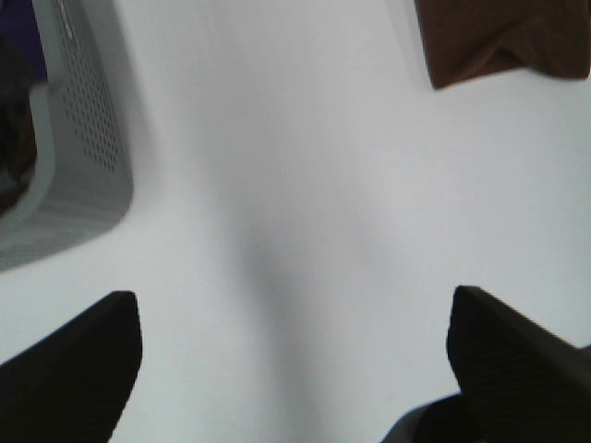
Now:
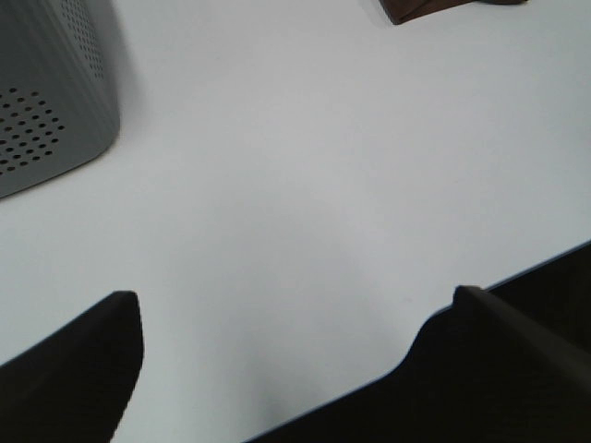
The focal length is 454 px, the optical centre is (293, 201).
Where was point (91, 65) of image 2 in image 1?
[109, 162]
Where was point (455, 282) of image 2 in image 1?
[432, 397]
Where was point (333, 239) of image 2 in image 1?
[335, 345]
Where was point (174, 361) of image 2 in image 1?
out of view
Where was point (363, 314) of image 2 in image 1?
[351, 418]
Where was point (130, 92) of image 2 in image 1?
[142, 147]
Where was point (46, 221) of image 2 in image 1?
[66, 297]
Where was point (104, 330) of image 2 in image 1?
on the gripper
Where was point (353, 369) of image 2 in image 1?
out of view
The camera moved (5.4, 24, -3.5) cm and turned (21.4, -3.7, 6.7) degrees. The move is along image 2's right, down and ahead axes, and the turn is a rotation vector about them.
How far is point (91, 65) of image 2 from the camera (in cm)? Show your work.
In image 1: (109, 162)
Lens distortion: small
Without the rotation = (109, 162) rotated by (-21.4, 3.7, -6.7) degrees = (142, 355)
Parallax in y = 355 - 65 = 290 px
Pixels from centre = 355 - 201 = 154 px
Depth = (focal length * move down - pixels from centre * move ahead) / parallax = (454 * 24 - 154 * (-3.5)) / 290 = (10896 - (-539)) / 290 = 11435 / 290 = 39.4 cm
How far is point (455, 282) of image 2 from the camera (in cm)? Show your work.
In image 1: (432, 397)
Lens distortion: small
Without the rotation = (432, 397) rotated by (-21.4, 3.7, -6.7) degrees = (552, 633)
Parallax in y = 633 - 282 = 351 px
Pixels from centre = 633 - 201 = 432 px
Depth = (focal length * move down - pixels from centre * move ahead) / parallax = (454 * 24 - 432 * (-3.5)) / 351 = (10896 - (-1512)) / 351 = 12408 / 351 = 35.4 cm
